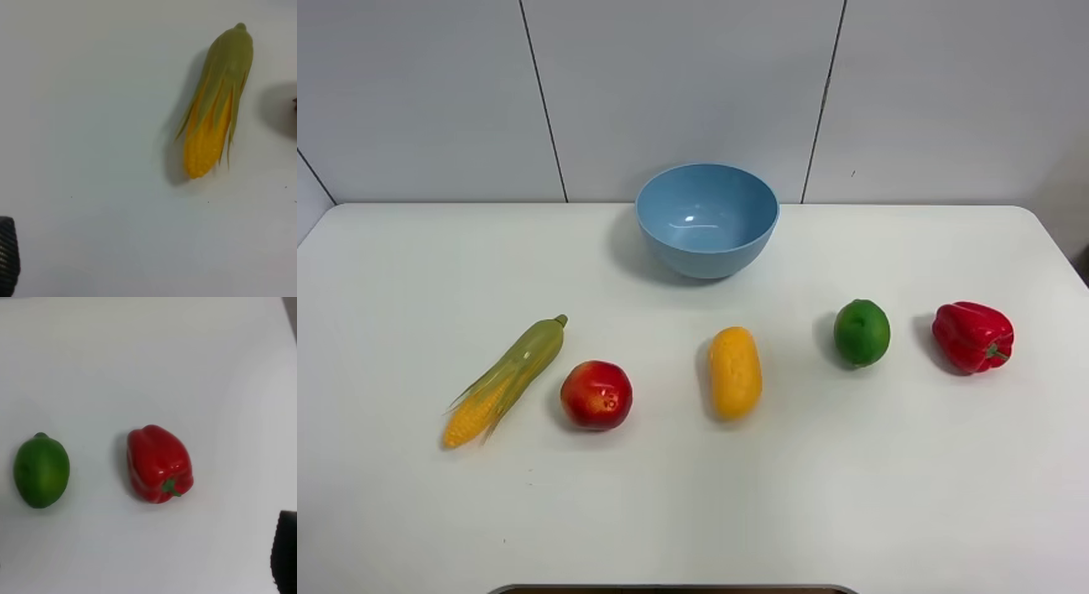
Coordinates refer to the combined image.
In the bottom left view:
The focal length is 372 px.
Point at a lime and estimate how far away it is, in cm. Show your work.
Location: (41, 471)
Edge pixels: (22, 445), (60, 496)
Apparent size = √((60 - 22)² + (496 - 445)²) = 64 px
True size ≈ 7.4 cm
Depth = focal length · true size / apparent size = 372 · 7.4 / 64 = 43.0 cm
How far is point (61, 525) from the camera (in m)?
0.448
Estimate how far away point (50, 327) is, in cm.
55.2
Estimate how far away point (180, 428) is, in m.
0.488
